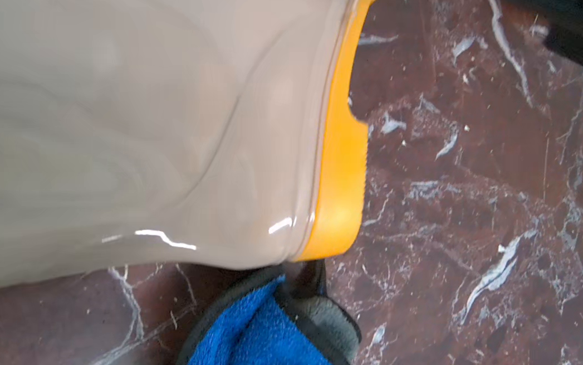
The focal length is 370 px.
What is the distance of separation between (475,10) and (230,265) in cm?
32.5

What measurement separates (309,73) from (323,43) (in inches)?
0.58

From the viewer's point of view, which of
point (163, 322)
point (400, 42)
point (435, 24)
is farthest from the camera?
point (435, 24)

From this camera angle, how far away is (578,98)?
0.449m

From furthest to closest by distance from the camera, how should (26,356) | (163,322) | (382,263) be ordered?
(382,263) > (163,322) > (26,356)

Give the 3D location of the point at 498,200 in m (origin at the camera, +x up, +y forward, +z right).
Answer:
(-0.016, 0.357, 0.175)

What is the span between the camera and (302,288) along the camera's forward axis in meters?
0.234

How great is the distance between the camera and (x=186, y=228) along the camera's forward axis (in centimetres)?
16.3

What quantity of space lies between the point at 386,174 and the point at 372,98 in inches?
2.08

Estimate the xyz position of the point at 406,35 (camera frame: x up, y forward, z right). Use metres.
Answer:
(0.107, 0.318, 0.086)

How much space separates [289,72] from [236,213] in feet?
0.211

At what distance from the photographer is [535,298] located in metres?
0.369

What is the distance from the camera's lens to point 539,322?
0.367 meters

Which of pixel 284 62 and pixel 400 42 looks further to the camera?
pixel 400 42

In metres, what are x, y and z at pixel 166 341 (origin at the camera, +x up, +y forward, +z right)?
(-0.080, 0.188, -0.067)

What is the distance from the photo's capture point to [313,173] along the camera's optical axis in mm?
178

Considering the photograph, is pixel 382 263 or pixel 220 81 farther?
pixel 382 263

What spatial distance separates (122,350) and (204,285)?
52mm

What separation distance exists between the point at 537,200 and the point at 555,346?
0.125 m

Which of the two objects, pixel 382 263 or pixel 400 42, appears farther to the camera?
pixel 400 42

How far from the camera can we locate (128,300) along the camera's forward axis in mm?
180

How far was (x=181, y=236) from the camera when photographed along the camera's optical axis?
16.2 centimetres

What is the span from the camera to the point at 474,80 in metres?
0.357
